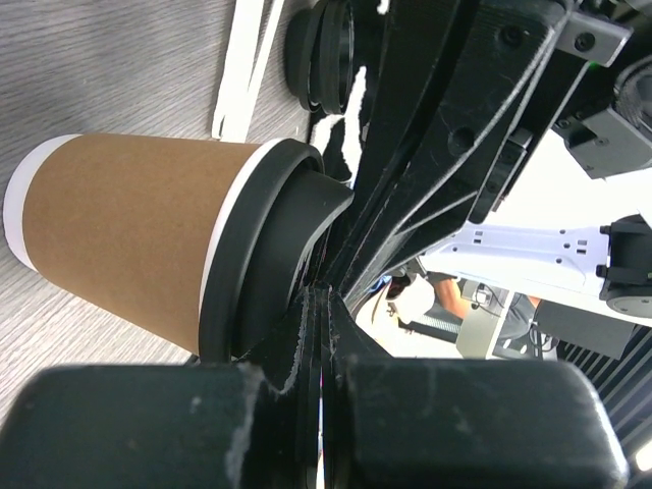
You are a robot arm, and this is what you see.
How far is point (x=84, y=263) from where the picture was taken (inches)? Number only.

5.2

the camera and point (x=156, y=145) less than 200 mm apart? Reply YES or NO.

YES

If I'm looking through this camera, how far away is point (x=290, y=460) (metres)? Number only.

0.062

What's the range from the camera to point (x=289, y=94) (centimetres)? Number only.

35.1

